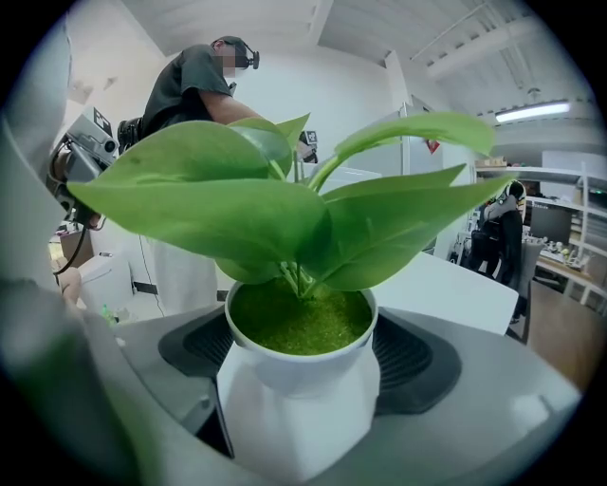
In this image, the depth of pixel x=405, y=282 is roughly 24.3 cm.
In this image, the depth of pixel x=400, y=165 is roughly 60.9 cm.
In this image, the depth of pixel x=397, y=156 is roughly 61.4 cm.
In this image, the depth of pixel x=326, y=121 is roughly 102.1 cm.
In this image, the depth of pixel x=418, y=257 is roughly 36.4 cm.
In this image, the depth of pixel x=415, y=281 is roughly 24.2 cm.
